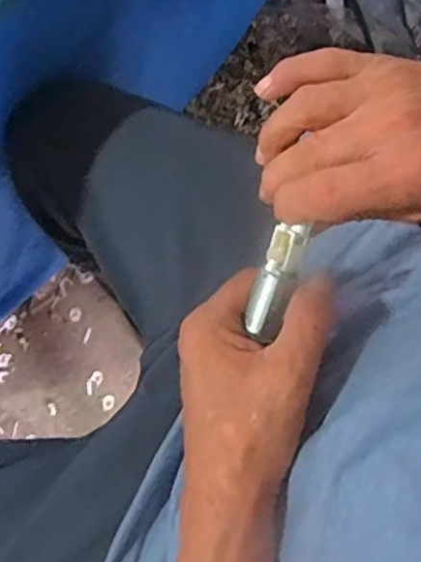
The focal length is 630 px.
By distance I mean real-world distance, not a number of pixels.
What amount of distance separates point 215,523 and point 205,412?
0.150 ft

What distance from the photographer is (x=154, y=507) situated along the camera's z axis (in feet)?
1.322

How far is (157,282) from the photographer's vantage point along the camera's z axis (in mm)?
495

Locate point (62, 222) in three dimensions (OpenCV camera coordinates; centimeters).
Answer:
(-14.3, -5.9, 62.4)

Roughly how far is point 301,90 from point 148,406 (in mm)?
236

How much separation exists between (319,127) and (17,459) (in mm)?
336

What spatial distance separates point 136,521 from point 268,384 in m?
0.157

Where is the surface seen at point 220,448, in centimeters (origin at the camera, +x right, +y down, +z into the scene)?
(0.5, 7.3, 30.4)

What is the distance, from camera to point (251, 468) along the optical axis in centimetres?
29.7

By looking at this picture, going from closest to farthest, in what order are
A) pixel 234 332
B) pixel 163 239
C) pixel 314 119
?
pixel 314 119, pixel 234 332, pixel 163 239

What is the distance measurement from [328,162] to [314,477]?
0.140 metres

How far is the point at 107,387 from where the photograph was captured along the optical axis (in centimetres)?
97.3

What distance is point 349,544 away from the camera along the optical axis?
0.910 ft

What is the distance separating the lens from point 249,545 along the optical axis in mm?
295

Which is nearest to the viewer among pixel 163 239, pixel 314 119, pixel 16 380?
pixel 314 119

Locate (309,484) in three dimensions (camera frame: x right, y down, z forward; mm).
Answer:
(45, 88, 300)

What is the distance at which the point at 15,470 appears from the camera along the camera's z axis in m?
0.478

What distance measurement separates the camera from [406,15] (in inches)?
36.37

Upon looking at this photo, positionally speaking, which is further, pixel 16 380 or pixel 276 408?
pixel 16 380

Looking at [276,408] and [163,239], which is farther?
[163,239]

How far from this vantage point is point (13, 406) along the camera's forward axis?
3.145ft

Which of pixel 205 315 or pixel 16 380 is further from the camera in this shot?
pixel 16 380

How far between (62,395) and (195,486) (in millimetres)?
682
